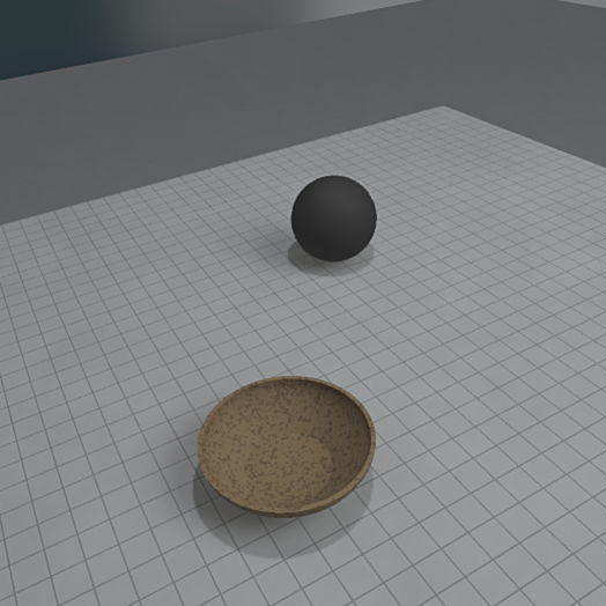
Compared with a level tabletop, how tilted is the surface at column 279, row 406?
44 deg
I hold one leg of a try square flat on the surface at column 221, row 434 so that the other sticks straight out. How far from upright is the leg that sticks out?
50 deg
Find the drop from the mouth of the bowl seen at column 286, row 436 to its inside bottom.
0.023 metres
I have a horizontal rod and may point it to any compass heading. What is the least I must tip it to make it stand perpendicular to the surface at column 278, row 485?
90 deg
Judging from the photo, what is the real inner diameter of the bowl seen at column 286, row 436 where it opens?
0.086 metres
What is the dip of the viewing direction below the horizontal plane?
36 deg
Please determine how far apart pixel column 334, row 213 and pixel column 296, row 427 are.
0.171 metres
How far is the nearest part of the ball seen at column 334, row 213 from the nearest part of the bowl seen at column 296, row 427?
0.138 metres
